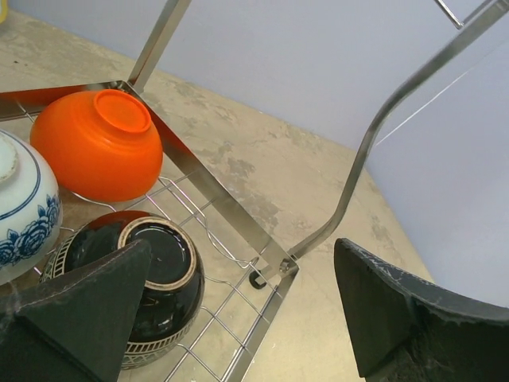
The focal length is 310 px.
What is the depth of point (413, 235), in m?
0.842
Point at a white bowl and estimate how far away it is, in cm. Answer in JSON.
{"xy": [30, 206], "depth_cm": 18.4}
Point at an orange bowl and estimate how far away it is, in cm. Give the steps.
Location: (98, 139)
Endpoints: (66, 95), (139, 195)
Size in pixels = √((139 − 66)² + (195 − 95)²) = 124 px
Actual size ≈ 10.1 cm
Distance = focal length × actual size ÷ size in pixels = 310 × 10.1 ÷ 124 = 25.2 cm
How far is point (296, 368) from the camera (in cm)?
35.0
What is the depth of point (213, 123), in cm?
54.0
